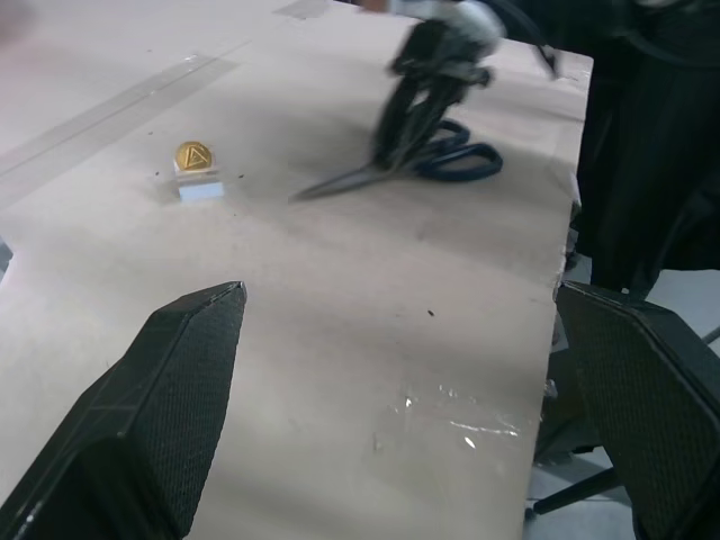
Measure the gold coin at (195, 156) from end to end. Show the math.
Actual size ≈ 2.3 cm
Endpoints: (176, 156), (212, 156)
Apparent size = 212 - 176 = 36 px
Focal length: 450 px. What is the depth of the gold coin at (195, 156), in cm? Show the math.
Distance from the camera = focal length × actual size / apparent size = 450 × 2.3 / 36 = 28.8 cm
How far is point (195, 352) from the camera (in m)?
0.073
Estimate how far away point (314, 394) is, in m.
0.211
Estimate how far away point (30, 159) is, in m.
0.320
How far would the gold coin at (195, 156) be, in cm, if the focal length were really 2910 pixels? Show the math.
Distance from the camera = focal length × actual size / apparent size = 2910 × 2.3 / 36 = 185.9 cm
